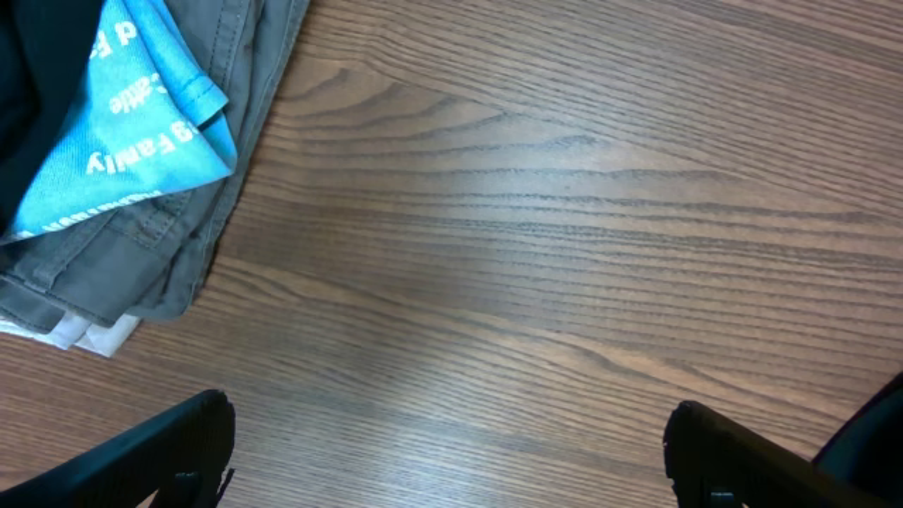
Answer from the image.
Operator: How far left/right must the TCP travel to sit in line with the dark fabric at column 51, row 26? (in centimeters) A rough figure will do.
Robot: left by 15
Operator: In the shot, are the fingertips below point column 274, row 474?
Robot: no
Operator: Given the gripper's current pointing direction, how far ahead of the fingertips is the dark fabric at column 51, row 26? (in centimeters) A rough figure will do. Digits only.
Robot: 11
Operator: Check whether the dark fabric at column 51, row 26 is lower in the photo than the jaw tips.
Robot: no
